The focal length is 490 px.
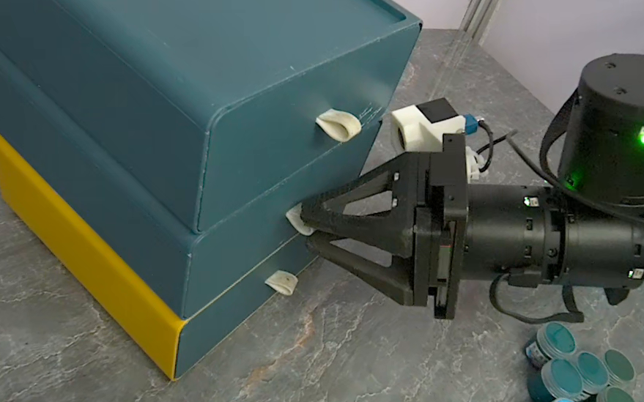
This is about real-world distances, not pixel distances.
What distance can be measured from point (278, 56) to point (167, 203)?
8.8 centimetres

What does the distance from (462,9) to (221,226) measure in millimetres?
872

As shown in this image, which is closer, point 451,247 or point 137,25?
point 137,25

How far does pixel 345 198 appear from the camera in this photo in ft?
1.012

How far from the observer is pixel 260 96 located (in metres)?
0.218

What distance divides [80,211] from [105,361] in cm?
10.4

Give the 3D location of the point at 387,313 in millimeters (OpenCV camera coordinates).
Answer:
(61, 96, 446)

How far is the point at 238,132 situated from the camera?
0.721ft

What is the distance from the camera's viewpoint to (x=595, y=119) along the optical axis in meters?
0.240

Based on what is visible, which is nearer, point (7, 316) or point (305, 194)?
point (305, 194)

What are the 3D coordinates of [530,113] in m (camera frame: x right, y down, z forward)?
(0.347, -0.135, 0.805)

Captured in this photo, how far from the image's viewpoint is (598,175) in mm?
251

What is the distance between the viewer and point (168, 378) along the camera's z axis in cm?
35.2

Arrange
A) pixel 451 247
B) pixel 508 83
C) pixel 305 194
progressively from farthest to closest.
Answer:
1. pixel 508 83
2. pixel 305 194
3. pixel 451 247

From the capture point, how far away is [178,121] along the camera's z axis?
214mm

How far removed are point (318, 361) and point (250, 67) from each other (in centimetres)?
24.5

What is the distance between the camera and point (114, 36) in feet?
0.723

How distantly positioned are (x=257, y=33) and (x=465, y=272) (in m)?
0.168

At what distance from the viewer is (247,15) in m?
0.256

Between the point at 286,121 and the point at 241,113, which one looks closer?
the point at 241,113

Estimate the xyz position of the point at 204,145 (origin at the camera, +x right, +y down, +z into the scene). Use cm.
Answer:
(-4.9, -2.2, 21.0)

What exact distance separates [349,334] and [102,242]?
8.22 inches

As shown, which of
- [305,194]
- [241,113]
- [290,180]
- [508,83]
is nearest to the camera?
[241,113]
